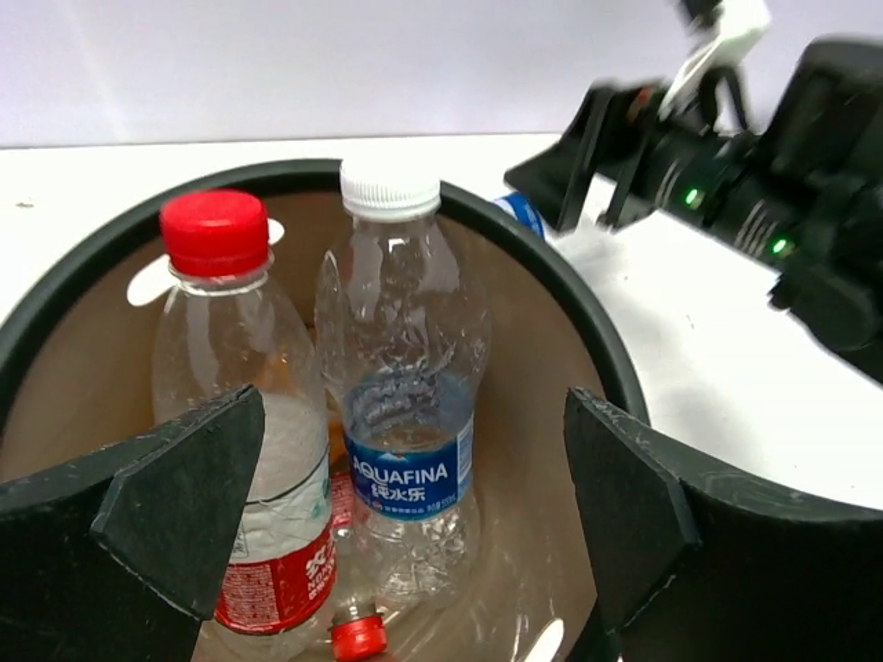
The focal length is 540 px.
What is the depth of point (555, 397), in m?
0.211
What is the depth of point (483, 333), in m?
0.205
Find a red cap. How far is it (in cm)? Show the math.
Position in the image: (215, 231)
Endpoints: (162, 238), (268, 228)
Span in the image = sqrt((268 - 162)^2 + (238 - 228)^2) = 106 px
Real span: about 3.1 cm
Depth = focal length * real span / span in the image = 540 * 3.1 / 106 = 15.8 cm
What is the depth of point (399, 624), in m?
0.299
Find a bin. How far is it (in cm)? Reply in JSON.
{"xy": [75, 344], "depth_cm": 16.9}
